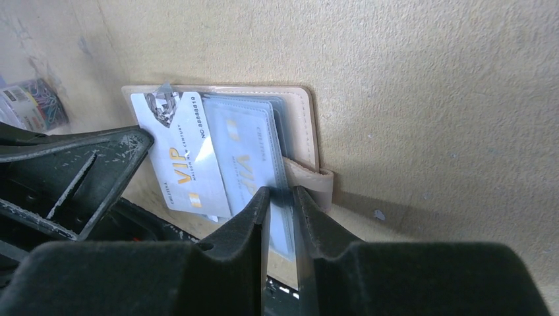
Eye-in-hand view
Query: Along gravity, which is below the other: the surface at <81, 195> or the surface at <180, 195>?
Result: the surface at <180, 195>
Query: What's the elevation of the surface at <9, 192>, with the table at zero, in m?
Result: ~0.092m
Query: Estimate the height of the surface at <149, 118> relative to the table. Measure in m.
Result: ~0.019m
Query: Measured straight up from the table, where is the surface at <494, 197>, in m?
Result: ~0.000m
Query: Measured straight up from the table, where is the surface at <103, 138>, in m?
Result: ~0.042m
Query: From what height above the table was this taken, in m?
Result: ~0.103m
